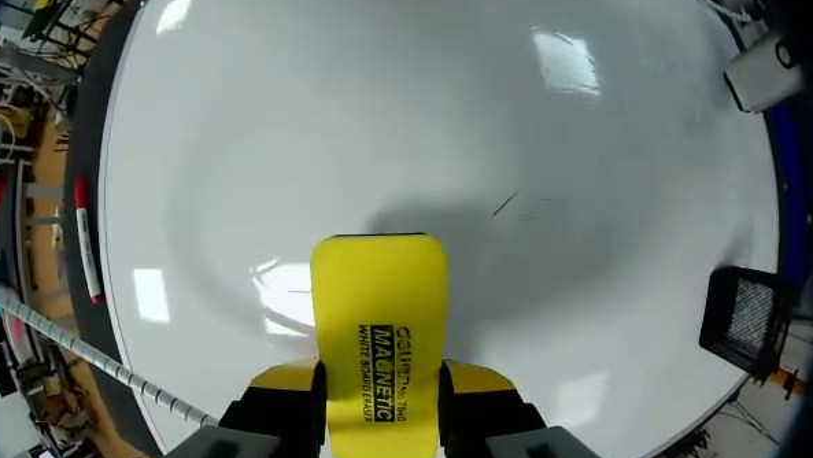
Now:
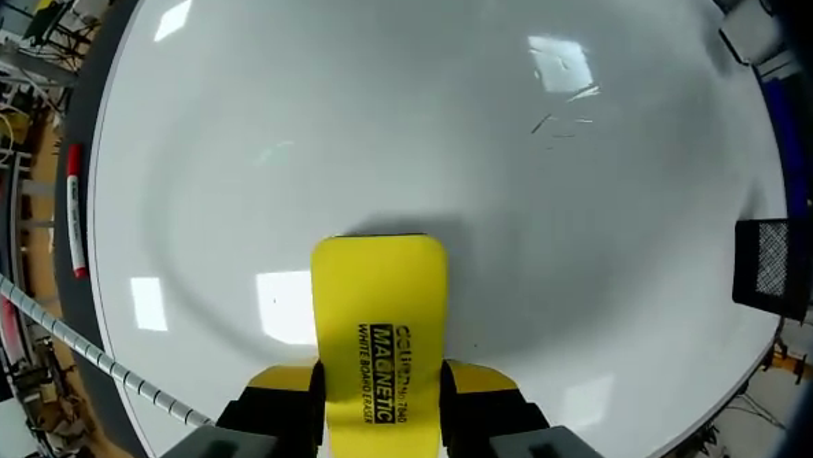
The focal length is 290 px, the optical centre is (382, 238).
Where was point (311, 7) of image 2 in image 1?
[292, 71]
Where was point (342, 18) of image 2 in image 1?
[320, 87]
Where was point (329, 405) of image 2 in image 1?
on the gripper
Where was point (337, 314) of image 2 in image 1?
moved
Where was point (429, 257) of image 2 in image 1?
moved
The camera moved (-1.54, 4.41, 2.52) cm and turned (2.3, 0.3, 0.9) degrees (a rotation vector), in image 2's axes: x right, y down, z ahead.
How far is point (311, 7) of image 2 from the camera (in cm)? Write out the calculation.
Match in image 1: (292, 71)
Lens distortion: too large to triangulate
Estimated depth ≈ 13.2 cm
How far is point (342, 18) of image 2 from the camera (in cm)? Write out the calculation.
Match in image 1: (320, 87)
Lens distortion: too large to triangulate
Estimated depth ≈ 13.0 cm
